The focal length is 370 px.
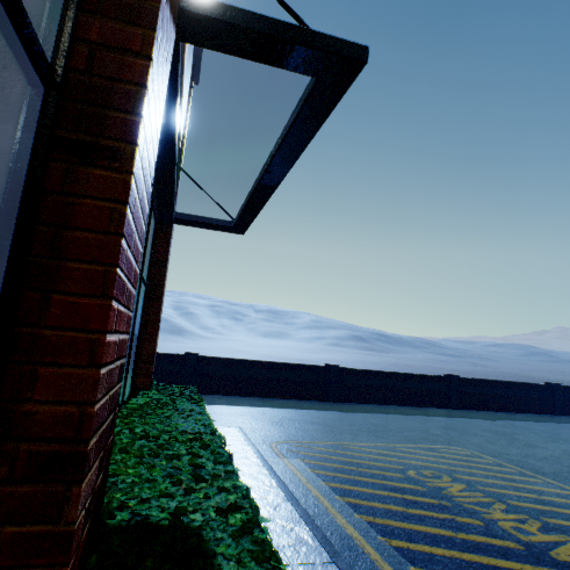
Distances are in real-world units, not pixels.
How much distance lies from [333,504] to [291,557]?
1.82 m

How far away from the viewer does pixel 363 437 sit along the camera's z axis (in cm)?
966

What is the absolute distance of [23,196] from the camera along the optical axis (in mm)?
1117

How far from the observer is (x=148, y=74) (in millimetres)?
1339

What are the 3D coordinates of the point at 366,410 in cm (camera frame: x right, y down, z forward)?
(302, 476, 1438)

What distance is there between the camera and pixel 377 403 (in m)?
16.5

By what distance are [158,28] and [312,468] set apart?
683 centimetres

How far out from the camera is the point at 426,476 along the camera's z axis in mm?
6929

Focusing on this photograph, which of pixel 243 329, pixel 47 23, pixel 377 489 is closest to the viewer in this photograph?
pixel 47 23

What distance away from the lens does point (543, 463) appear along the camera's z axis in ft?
29.0

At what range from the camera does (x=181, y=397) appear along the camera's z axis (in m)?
5.28

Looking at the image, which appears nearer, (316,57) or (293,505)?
(316,57)

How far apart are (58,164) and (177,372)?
547 inches

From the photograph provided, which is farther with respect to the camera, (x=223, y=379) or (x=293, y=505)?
(x=223, y=379)

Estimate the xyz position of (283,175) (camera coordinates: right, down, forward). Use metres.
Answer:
(-0.03, -1.25, 4.23)

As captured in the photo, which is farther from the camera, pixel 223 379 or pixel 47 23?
pixel 223 379

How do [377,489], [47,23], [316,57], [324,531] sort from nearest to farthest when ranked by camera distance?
1. [47,23]
2. [316,57]
3. [324,531]
4. [377,489]

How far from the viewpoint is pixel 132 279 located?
1.67m

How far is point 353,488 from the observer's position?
19.4ft

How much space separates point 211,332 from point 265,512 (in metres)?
52.0

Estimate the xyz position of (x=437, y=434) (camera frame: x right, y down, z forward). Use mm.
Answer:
(4304, 4290, 10982)

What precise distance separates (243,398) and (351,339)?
1706 inches

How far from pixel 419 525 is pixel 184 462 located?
3790 mm
